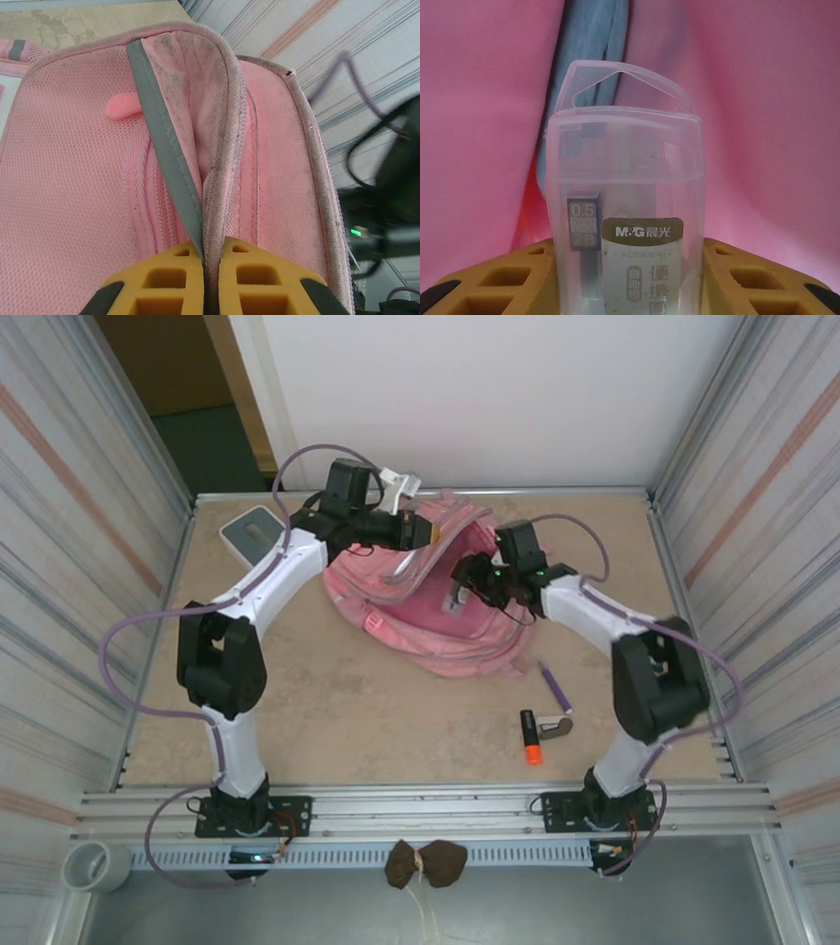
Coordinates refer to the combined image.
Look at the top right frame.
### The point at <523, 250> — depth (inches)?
Approximately 3.2in.

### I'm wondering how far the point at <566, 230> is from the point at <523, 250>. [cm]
Approximately 1.7cm.

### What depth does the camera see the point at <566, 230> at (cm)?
Approximately 7.7cm.

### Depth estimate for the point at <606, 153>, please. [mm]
Approximately 75mm.

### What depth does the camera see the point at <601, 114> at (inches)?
Approximately 3.0in.

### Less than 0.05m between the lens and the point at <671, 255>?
No.

